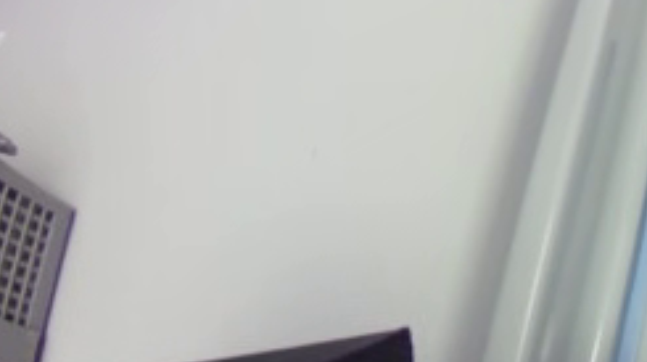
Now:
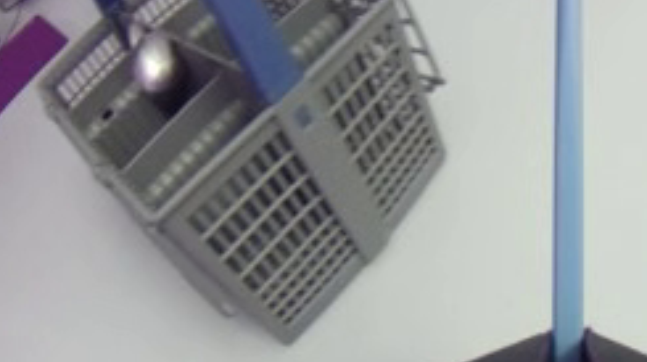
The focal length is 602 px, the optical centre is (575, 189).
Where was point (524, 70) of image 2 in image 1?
[140, 60]
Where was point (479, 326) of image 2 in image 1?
out of view
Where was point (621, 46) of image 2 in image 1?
out of view
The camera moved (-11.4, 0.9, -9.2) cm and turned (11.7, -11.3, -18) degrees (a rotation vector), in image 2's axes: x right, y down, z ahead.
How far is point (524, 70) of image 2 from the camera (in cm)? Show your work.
Same point in image 1: (140, 60)
Lens distortion: too large to triangulate
Depth ≈ 38.7 cm
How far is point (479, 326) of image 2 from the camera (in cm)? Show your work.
Same point in image 1: out of view, so can't triangulate
Depth ≈ 27.6 cm
